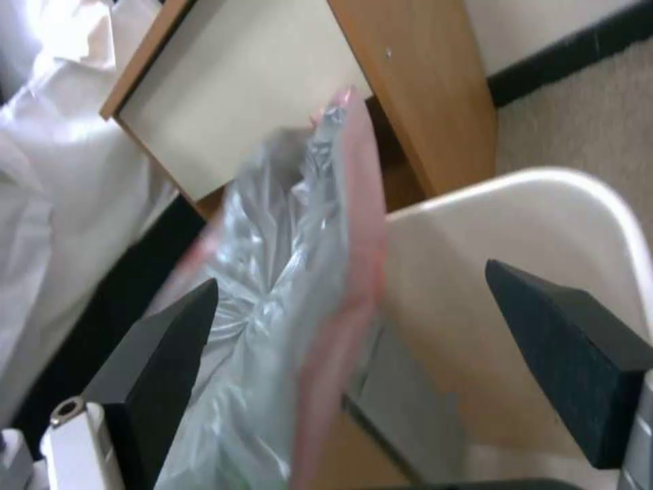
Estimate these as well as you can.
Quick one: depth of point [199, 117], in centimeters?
42.7 centimeters

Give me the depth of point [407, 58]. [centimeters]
37.0 centimeters

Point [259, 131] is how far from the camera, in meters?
0.405 meters

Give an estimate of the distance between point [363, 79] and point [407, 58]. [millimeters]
82 millimeters

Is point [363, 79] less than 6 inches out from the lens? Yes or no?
no

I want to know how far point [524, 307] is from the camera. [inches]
4.1 inches

